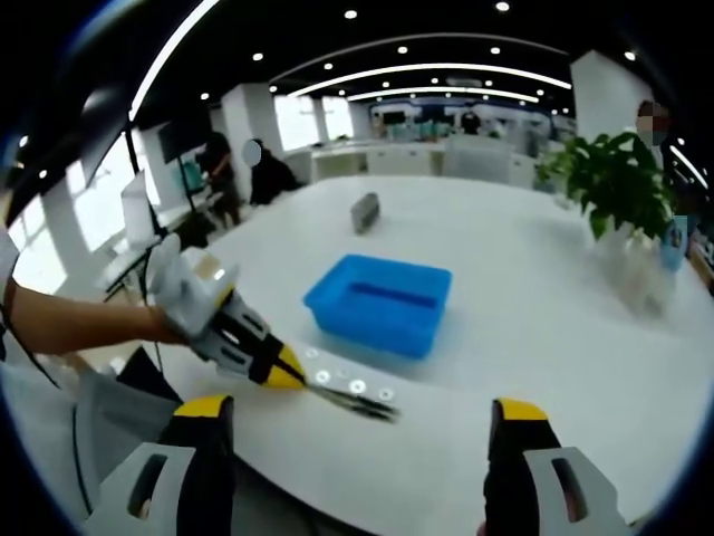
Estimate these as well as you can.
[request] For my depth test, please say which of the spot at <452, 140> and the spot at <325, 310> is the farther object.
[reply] the spot at <452, 140>
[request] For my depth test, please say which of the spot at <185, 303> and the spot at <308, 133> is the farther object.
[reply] the spot at <308, 133>
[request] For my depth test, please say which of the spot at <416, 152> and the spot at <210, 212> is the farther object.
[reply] the spot at <416, 152>
